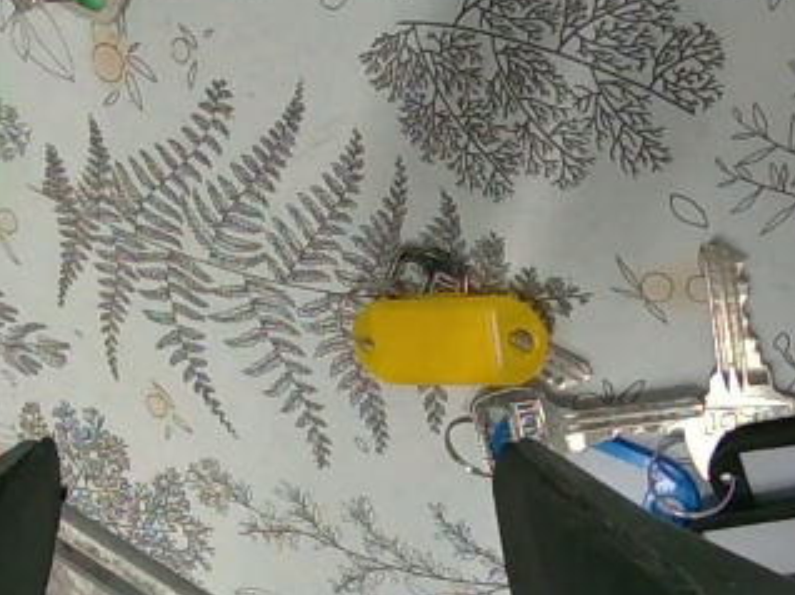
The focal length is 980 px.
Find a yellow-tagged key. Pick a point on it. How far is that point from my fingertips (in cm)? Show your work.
Where the fingertips would meet: pixel (279, 456), depth: about 14.9 cm
Yellow-tagged key: pixel (438, 336), depth: about 23.1 cm
Ahead = object depth - fingertip depth = 23.1 - 14.9 = 8.2 cm
Right of the fingertips: about 3.7 cm
Down from the fingertips: about -1.8 cm
Distance = sqrt(ahead^2 + right^2 + down^2) = sqrt(8.2^2 + 3.7^2 + (-1.8)^2) = 9.2 cm
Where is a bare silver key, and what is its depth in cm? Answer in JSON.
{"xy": [738, 398], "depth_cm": 20.5}
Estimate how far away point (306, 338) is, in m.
0.26
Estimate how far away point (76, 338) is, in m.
0.30
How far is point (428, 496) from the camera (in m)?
0.26
